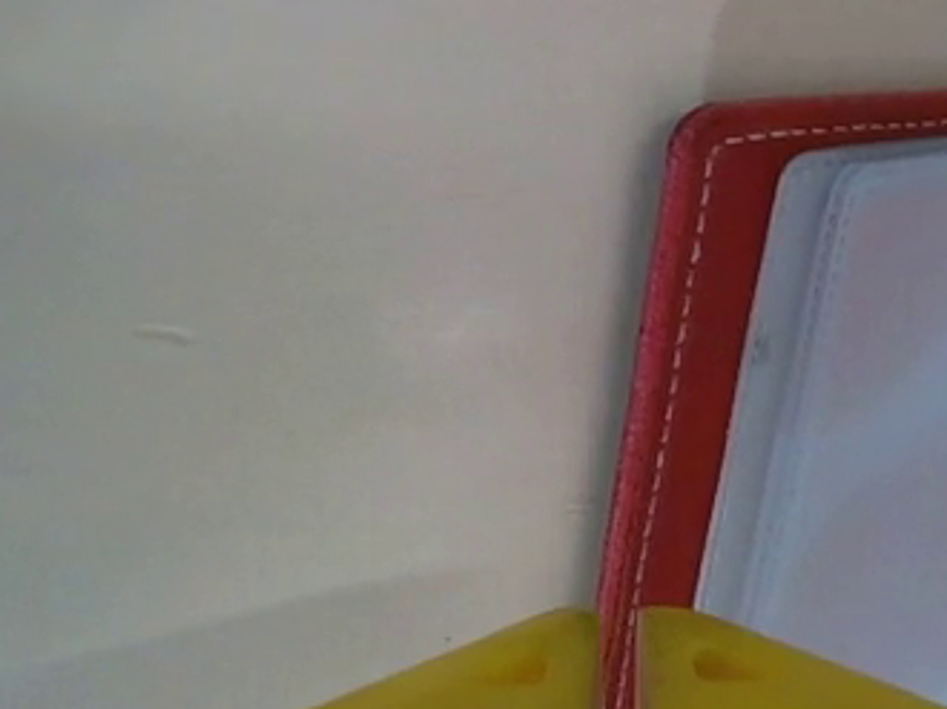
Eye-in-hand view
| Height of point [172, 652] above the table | 0.000 meters |
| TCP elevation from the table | 0.027 meters |
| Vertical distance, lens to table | 0.083 meters |
